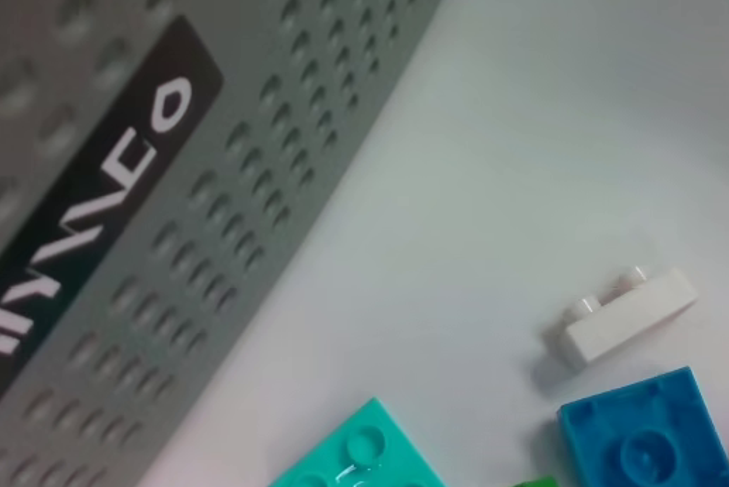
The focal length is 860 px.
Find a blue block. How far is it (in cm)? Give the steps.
Location: (645, 449)
Edges: (580, 480), (717, 434)
Size in the image = sqrt((717 - 580)^2 + (480 - 434)^2) = 145 px
Physical size: about 3.2 cm
Distance = focal length * physical size / size in the image = 860 * 3.2 / 145 = 19.0 cm
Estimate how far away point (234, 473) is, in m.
0.201
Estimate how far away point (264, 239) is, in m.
0.180
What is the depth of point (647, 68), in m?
0.238
